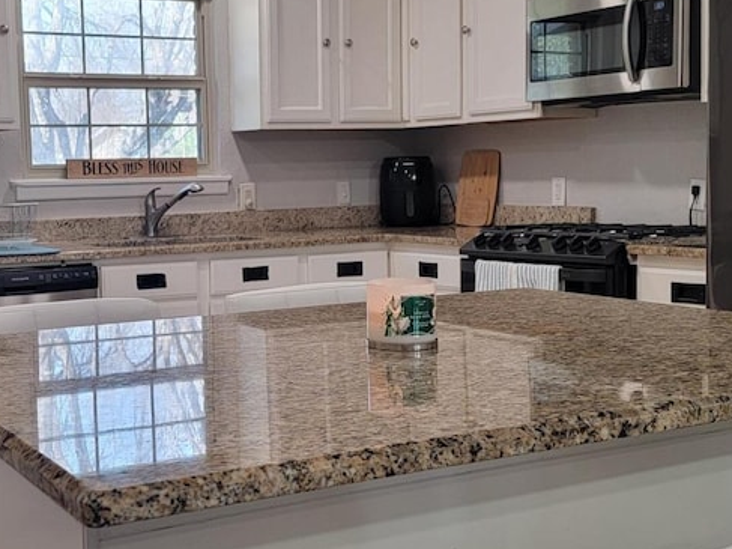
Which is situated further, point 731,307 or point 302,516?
point 731,307

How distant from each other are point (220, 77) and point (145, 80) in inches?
13.7

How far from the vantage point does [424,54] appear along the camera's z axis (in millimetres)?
5114

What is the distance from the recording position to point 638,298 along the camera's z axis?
3.81 meters

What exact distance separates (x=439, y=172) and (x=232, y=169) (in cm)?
110

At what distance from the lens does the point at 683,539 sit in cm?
151

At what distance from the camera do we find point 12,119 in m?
4.34

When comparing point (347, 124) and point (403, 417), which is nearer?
point (403, 417)

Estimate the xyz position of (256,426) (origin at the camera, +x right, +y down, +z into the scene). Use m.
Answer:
(-0.12, 0.17, 1.24)

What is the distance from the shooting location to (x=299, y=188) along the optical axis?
549 cm

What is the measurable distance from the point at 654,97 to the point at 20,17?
2.69 metres

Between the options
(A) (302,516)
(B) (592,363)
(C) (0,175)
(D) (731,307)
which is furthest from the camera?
(C) (0,175)

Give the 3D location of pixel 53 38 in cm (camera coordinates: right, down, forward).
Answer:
(-137, -104, 490)

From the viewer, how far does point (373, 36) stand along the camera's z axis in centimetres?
518

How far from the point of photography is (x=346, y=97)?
203 inches

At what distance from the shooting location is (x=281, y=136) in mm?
5420

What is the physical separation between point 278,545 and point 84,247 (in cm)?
349

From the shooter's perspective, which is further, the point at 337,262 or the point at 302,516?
the point at 337,262

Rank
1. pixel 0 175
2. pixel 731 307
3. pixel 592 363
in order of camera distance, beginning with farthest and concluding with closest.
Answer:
pixel 0 175
pixel 731 307
pixel 592 363

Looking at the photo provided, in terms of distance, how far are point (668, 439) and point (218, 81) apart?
13.4 feet

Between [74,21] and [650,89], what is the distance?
8.43 feet

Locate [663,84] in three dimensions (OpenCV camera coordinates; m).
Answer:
(1.01, -0.64, 3.80)

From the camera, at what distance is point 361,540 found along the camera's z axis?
1.25 metres
